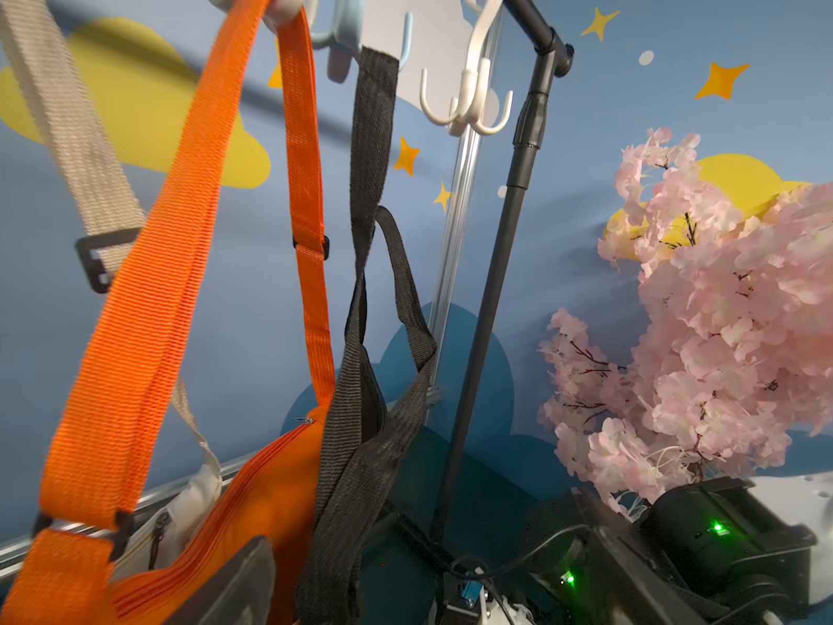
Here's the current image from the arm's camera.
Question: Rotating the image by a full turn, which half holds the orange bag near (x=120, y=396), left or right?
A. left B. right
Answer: A

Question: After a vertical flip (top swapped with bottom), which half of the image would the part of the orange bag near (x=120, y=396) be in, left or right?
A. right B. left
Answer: B

